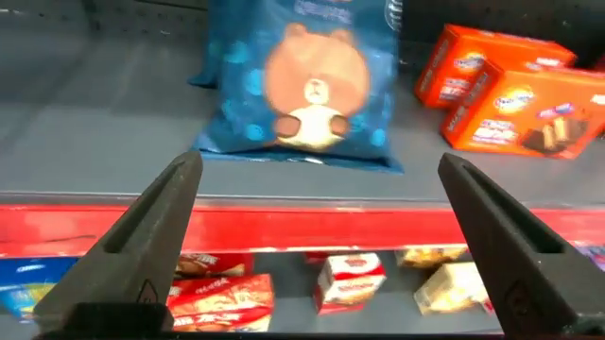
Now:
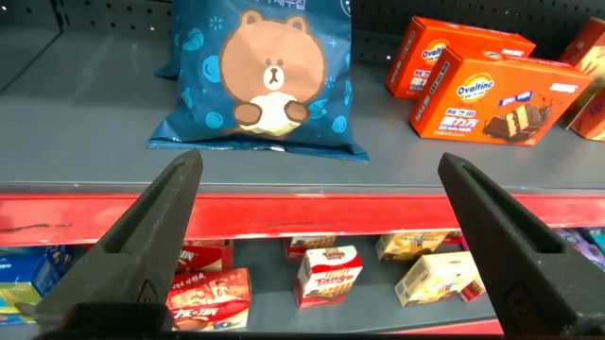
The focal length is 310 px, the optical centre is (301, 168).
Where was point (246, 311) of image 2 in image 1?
[267, 316]
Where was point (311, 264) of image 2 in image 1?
[333, 271]
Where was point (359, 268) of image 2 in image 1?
[381, 276]
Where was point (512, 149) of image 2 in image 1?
[549, 162]
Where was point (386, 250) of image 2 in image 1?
[405, 257]
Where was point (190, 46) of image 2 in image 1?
[233, 59]
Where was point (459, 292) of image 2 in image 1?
[481, 302]
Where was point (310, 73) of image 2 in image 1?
[353, 86]
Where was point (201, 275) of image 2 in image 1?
[224, 280]
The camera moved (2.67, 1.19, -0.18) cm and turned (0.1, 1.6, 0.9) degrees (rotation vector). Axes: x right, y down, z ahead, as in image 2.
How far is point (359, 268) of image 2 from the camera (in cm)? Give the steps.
In image 1: (381, 276)
Lens distortion: small
Corrected for the turn = (381, 276) rotated by (-0.1, -1.6, -0.9) degrees = (374, 275)
Parallax in x = 374 - 359 = 15 px
Pixels from centre = 374 - 301 = 73 px
Depth = (focal length * move right - pixels from centre * move ahead) / parallax = (310 * 2.67 - 73 * (-0.18)) / 15 = (827.7 - (-13.14)) / 15 = 840.84 / 15 = 56.1 cm
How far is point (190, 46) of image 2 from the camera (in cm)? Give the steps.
In image 1: (233, 59)
Lens distortion: small
Corrected for the turn = (233, 59) rotated by (-0.1, -1.6, -0.9) degrees = (222, 60)
Parallax in x = 222 - 190 = 32 px
Pixels from centre = 222 - 301 = -79 px
Depth = (focal length * move right - pixels from centre * move ahead) / parallax = (310 * 2.67 - (-79) * (-0.18)) / 32 = (827.7 - 14.22) / 32 = 813.48 / 32 = 25.4 cm
